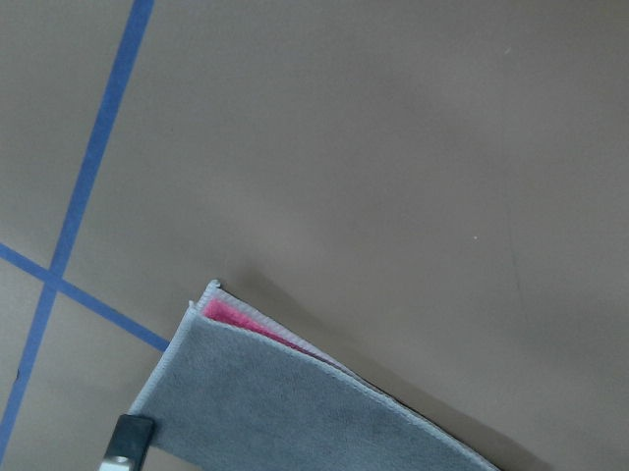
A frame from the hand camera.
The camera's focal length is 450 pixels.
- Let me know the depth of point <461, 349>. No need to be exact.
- That's 0.26 m.
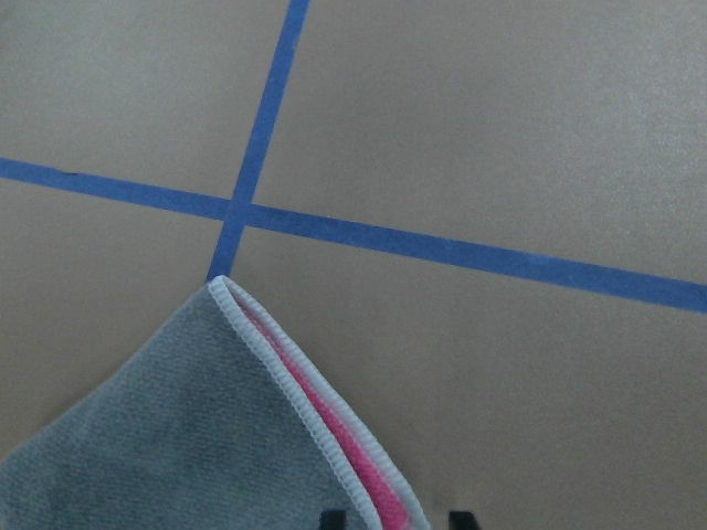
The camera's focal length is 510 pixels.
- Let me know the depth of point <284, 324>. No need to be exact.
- That's 0.21 m.
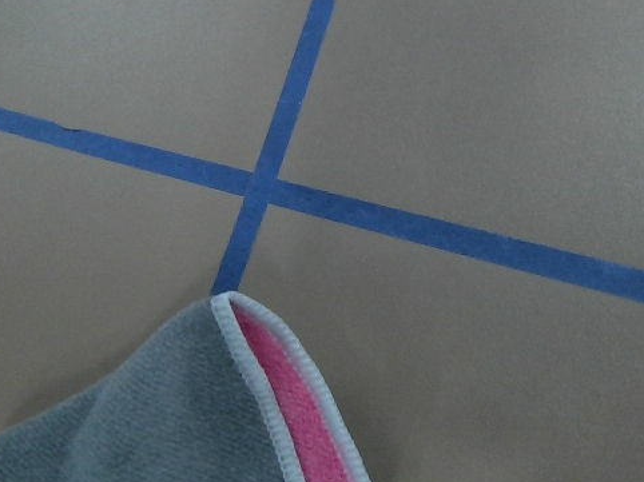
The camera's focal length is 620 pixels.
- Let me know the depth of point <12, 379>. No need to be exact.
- That's 0.25 m.
